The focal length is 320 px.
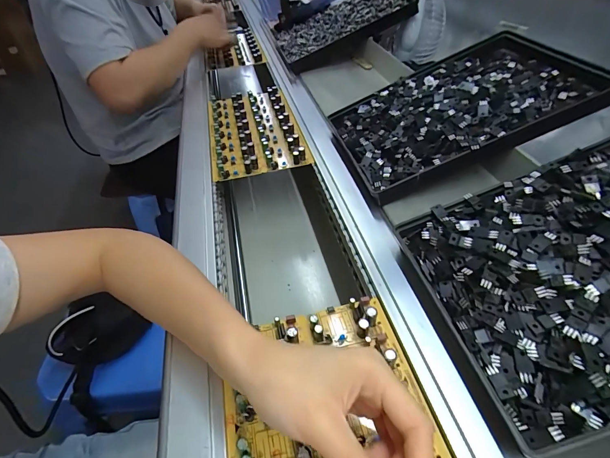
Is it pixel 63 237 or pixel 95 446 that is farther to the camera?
pixel 95 446

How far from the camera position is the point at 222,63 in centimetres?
80.5

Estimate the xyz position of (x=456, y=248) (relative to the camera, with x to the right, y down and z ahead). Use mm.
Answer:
(132, 17, 289)

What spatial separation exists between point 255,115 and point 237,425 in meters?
0.48

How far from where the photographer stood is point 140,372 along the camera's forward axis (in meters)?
0.55

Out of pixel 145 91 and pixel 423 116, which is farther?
pixel 145 91

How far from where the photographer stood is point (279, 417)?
0.563ft

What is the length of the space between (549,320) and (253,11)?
5.768ft

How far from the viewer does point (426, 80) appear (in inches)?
17.02

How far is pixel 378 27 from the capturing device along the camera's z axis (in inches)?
25.33

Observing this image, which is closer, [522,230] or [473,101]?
[522,230]

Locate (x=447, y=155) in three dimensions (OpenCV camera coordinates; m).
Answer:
(0.159, -0.082, 0.363)

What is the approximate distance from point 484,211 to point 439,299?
0.306ft

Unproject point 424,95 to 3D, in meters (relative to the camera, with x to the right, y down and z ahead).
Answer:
(0.153, -0.172, 0.415)

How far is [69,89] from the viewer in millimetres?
759

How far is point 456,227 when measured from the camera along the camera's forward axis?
1.001 ft

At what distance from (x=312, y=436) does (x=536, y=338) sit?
0.18 metres

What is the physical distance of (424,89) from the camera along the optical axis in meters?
0.42

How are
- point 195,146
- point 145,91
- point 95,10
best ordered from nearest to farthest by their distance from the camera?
point 95,10 < point 145,91 < point 195,146

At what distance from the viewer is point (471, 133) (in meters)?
0.36

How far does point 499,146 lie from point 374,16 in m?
0.46

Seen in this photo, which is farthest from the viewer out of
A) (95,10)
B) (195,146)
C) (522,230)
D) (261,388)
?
(195,146)

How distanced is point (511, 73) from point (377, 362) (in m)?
0.42
